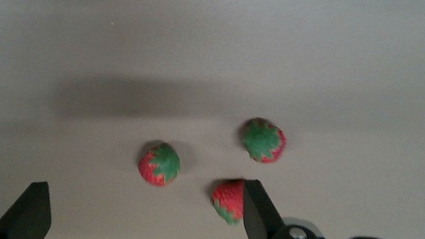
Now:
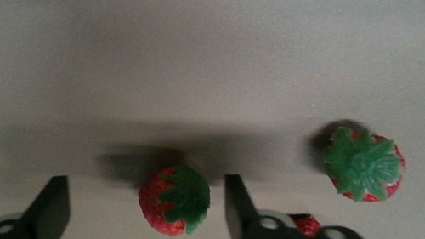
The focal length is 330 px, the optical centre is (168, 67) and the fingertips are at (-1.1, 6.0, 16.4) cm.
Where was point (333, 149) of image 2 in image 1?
[247, 133]
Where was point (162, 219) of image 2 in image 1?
[151, 175]
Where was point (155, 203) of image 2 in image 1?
[147, 167]
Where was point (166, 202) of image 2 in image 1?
[153, 165]
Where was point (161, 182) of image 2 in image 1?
[148, 152]
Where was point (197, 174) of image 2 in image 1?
[170, 150]
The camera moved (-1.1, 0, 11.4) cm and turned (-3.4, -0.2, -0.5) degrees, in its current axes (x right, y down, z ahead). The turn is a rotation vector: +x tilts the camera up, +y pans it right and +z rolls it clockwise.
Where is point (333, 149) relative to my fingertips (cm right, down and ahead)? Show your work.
Same point in image 1: (247, 133)
Lens distortion: small
Without the rotation = (247, 133) rotated by (3.4, 0.2, 0.5) degrees = (247, 114)
Shift in x = 247 − 333 = -86 px
Pixels from centre = 247 − 168 = 79 px
Depth = (focal length × move right − pixels from centre × move ahead) / shift = (330 × (-1.1) − 79 × 11.4) / (-86) = (-363 − 900.6) / (-86) = -1263.6 / (-86) = 14.7 cm
Right of the camera = (x − centre x) × depth / focal length = (333 − 168) × 14.7 / 330 = 7.3 cm
Down from the camera = (y − centre y) × depth / focal length = (149 − 67) × 14.7 / 330 = 3.7 cm
Offset = (right, down, depth) − fingertips = (7.3, 3.7, 14.7) − (-1.1, 6.0, 16.4) = (8.4, -2.3, -1.7) cm
Between the fingers? no
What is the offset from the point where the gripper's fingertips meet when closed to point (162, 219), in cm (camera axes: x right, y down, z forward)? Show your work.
Same point in image 1: (151, 175)
Lens distortion: small
Without the rotation = (151, 175) rotated by (3.4, 0.2, 0.5) degrees = (152, 154)
Shift in y = 154 − 219 = -65 px
Pixels from centre = 154 − 67 = 87 px
Depth = (focal length × move down − pixels from centre × move ahead) / shift = (330 × 0 − 87 × 11.4) / (-65) = (0 − 991.8) / (-65) = -991.8 / (-65) = 15.3 cm
Right of the camera = (x − centre x) × depth / focal length = (162 − 168) × 15.3 / 330 = -0.3 cm
Down from the camera = (y − centre y) × depth / focal length = (219 − 67) × 15.3 / 330 = 7.0 cm
Offset = (right, down, depth) − fingertips = (-0.3, 7.0, 15.3) − (-1.1, 6.0, 16.4) = (0.8, 1.0, -1.1) cm
Between the fingers? yes
